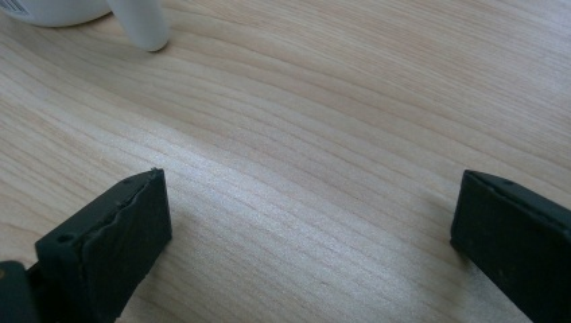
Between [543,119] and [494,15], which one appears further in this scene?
[494,15]

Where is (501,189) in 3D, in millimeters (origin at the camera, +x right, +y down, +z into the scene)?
(51, 6, 68)

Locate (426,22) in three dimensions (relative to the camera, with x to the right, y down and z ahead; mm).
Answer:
(68, -67, 139)

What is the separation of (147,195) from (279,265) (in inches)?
1.69

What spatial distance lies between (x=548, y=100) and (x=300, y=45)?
4.10 inches

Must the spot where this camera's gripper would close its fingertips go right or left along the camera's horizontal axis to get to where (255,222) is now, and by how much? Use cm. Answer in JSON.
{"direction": "left", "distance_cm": 1.8}

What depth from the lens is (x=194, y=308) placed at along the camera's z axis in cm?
8.3

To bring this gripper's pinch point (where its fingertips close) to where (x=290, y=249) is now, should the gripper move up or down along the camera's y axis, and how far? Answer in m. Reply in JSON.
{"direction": "down", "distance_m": 0.019}

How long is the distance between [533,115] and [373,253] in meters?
0.088

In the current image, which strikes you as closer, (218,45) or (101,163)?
(101,163)

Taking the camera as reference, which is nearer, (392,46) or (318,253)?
(318,253)

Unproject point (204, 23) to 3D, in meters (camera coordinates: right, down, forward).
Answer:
(-0.038, -0.066, 0.138)

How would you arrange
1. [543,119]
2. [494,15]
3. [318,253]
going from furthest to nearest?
[494,15] → [543,119] → [318,253]

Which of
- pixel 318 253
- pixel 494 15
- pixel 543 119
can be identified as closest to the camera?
pixel 318 253

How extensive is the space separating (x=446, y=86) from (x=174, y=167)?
0.113 m

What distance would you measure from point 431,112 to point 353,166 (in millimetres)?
41

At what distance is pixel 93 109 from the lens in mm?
115

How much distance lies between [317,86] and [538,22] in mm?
116

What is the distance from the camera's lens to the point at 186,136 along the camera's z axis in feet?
0.358

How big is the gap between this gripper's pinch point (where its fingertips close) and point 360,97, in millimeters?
41

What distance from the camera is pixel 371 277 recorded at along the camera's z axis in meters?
0.087

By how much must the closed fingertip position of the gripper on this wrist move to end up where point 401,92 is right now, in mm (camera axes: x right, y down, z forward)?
(39, -37, 7)

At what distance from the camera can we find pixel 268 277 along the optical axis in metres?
0.087

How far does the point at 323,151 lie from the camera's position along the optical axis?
10.6cm

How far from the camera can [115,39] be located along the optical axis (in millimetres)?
133

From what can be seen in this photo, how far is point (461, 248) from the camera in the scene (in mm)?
88

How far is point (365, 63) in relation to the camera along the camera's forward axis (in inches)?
4.97
